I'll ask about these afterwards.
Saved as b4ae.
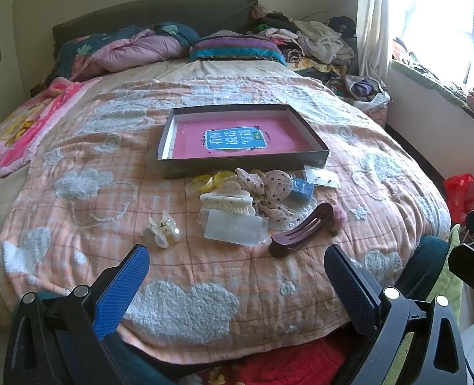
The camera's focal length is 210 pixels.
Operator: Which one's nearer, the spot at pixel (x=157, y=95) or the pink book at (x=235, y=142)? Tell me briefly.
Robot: I'd say the pink book at (x=235, y=142).
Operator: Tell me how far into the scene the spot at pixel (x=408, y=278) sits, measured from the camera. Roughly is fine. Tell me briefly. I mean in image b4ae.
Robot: Approximately 0.25 m.
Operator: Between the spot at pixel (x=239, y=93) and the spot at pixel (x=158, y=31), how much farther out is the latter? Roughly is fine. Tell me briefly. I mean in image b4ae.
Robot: 0.39 m, approximately.
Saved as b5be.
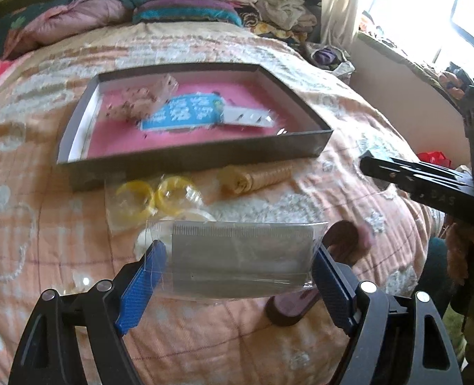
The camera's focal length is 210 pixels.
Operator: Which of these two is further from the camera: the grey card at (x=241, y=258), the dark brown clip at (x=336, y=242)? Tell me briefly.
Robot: The more distant is the dark brown clip.
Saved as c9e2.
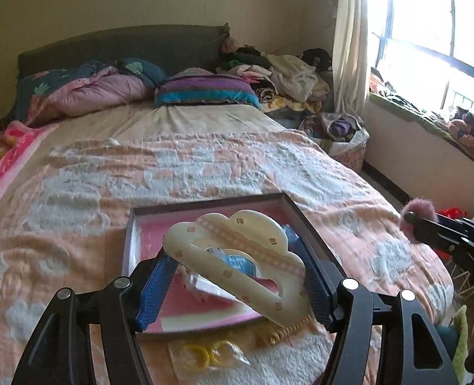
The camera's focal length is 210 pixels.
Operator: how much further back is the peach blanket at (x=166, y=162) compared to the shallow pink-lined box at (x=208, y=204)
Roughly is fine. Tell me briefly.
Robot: It's 0.16 m farther away.
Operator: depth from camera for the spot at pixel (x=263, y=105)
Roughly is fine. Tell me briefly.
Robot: Somewhere near 1.57 m.
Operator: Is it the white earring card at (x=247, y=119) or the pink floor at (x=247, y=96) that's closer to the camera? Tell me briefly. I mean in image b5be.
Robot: The white earring card sits closer.
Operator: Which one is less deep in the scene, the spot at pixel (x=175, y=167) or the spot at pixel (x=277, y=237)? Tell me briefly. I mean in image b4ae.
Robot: The closer one is the spot at pixel (x=277, y=237).
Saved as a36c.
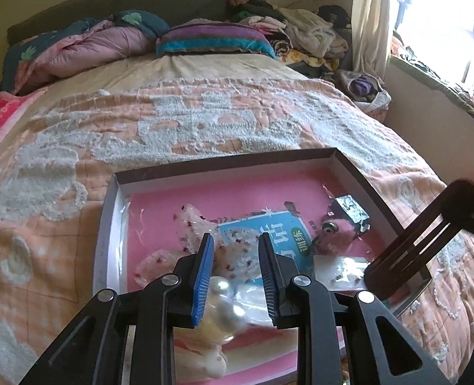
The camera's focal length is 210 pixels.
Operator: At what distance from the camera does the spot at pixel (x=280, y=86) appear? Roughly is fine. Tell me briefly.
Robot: About 0.56 m.
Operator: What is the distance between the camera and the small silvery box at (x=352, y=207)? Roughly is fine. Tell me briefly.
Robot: Roughly 0.22 m from the viewpoint.
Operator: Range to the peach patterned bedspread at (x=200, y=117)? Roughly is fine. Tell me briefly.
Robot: Roughly 0.39 m from the viewpoint.
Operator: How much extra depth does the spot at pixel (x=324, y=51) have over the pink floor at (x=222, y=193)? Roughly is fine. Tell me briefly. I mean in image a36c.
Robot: About 1.00 m.
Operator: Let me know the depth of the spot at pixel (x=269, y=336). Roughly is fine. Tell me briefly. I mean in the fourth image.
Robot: Roughly 0.15 m.
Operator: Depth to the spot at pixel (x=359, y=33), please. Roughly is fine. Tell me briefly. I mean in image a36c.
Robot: It's roughly 1.14 m from the lens.
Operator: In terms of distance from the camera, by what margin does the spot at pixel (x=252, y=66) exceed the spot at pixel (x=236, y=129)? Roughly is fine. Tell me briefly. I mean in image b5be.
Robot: Approximately 0.10 m.
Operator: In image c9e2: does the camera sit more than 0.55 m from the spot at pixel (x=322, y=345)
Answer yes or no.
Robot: No.
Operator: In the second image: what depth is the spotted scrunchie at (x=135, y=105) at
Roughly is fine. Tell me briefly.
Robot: It's 0.22 m away.
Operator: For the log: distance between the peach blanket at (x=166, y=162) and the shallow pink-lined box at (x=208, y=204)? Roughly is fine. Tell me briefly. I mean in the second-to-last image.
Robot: They're about 0.24 m apart.
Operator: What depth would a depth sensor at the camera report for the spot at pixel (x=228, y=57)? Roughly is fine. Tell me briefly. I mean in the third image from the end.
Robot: Close to 0.47 m.
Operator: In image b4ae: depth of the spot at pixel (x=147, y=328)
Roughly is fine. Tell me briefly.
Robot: 0.20 m or so.
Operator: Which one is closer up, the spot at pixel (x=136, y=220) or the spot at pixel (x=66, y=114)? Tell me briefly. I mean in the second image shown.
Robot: Should be the spot at pixel (x=136, y=220).
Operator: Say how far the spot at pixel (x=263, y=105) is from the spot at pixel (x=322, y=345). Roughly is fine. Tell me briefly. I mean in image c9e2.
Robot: I'd say 1.61 m.
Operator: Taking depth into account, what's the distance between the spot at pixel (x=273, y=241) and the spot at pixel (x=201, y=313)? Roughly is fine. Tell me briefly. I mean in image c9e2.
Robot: ~0.21 m
